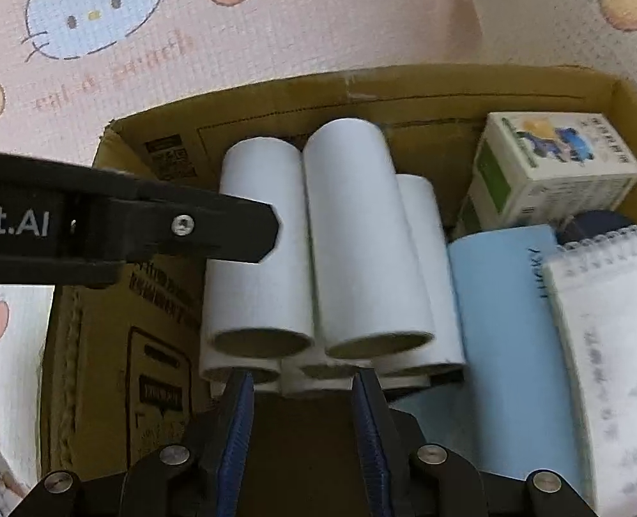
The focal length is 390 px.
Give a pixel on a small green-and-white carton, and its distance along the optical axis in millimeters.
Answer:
[547,179], 151 millimeters

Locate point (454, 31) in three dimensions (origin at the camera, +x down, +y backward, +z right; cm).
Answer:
(-23.3, -33.6, 14.0)

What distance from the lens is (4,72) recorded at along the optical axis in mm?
332

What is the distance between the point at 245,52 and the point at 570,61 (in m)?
0.325

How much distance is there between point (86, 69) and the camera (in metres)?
0.370

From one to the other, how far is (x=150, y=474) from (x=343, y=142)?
0.475 ft

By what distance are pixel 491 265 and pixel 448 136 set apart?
0.072m

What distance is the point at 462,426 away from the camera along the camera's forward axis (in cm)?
18.0

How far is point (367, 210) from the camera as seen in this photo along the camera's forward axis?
0.150m

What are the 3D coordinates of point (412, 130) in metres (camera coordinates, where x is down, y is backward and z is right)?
(-0.065, -0.187, 0.048)

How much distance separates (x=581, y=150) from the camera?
0.512 feet

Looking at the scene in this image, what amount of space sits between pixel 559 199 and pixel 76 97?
19.50 inches

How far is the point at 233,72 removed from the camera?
0.398 m

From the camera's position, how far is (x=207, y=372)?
0.539 ft

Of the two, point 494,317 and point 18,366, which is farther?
point 18,366

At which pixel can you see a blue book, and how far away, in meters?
(509,344), 0.154 meters

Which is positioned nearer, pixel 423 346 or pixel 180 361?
pixel 423 346

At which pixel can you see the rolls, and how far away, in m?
(349, 255), 0.146 m

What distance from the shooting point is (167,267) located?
19.9 cm

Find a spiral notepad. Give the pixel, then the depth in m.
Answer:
(624, 364), 0.124 m
